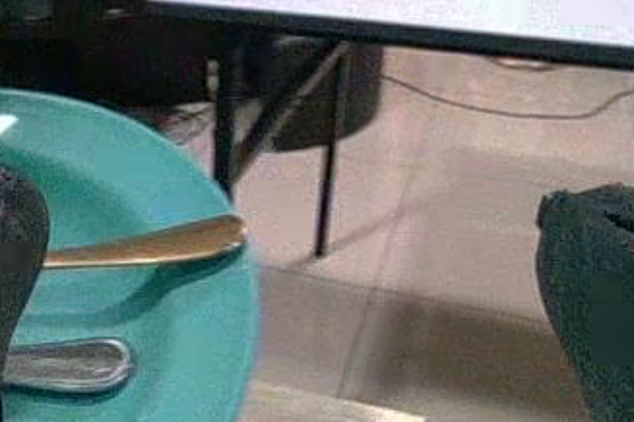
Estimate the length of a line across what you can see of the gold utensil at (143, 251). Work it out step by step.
Real span ~ 5.1 cm
Edges: (56, 270), (244, 231)
Span in the image = sqrt((244 - 56)**2 + (270 - 231)**2) = 192 px
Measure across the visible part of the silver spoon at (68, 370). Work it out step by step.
Real span ~ 1.3 cm
Edges: (68, 341), (68, 395)
Span in the image = 395 - 341 = 54 px
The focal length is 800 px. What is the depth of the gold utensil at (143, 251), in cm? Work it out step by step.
Distance from the camera = focal length * real span / span in the image = 800 * 5.1 / 192 = 21.2 cm
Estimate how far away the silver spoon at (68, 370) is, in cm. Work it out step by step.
Distance from the camera = focal length * real span / span in the image = 800 * 1.3 / 54 = 19.3 cm
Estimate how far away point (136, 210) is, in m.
0.22
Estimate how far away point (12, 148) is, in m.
0.25
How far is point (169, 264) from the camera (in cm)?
20.2
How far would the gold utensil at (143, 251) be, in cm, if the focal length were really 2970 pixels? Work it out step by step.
Distance from the camera = focal length * real span / span in the image = 2970 * 5.1 / 192 = 78.9 cm
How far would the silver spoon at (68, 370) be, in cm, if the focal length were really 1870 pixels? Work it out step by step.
Distance from the camera = focal length * real span / span in the image = 1870 * 1.3 / 54 = 45.0 cm
